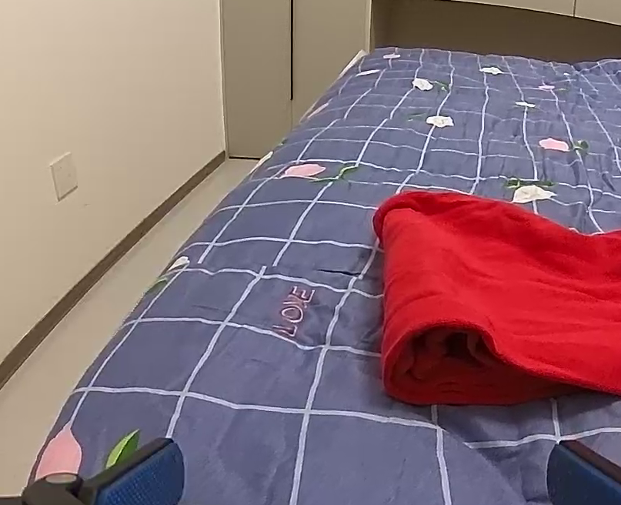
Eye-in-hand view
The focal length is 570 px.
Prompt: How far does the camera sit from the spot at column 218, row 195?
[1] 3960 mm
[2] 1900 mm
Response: 2

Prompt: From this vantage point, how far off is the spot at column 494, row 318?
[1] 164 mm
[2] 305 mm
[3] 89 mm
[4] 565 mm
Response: 2

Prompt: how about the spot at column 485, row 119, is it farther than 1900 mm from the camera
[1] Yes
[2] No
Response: 2

